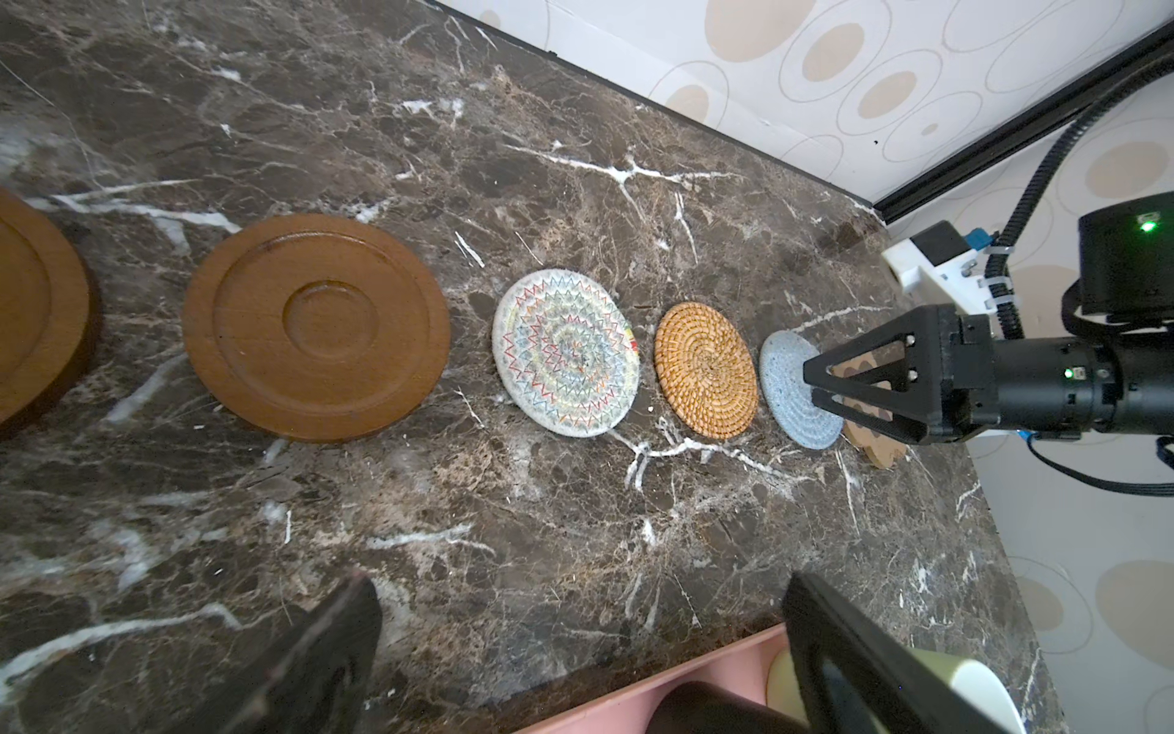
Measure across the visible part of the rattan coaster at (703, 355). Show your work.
True size ≈ 10.5 cm
Opposite edges: (674, 307), (737, 434)
Size in the image = √((737 - 674)² + (434 - 307)²) = 142 px
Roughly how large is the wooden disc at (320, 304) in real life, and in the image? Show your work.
True size ≈ 10.7 cm
Opposite edges: (296, 439), (336, 218)
Size in the image = √((336 - 296)² + (439 - 218)²) = 225 px
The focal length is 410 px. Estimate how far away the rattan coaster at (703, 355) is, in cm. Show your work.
Distance from the camera = focal length · true size / size in the image = 410 · 10.5 / 142 = 30.3 cm
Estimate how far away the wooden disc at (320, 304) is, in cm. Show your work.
Distance from the camera = focal length · true size / size in the image = 410 · 10.7 / 225 = 19.5 cm
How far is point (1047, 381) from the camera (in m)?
0.248
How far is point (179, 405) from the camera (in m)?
0.171
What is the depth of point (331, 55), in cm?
25.3
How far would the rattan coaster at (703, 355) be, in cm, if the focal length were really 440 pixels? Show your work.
Distance from the camera = focal length · true size / size in the image = 440 · 10.5 / 142 = 32.5 cm
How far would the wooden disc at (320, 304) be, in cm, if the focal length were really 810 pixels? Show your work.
Distance from the camera = focal length · true size / size in the image = 810 · 10.7 / 225 = 38.5 cm
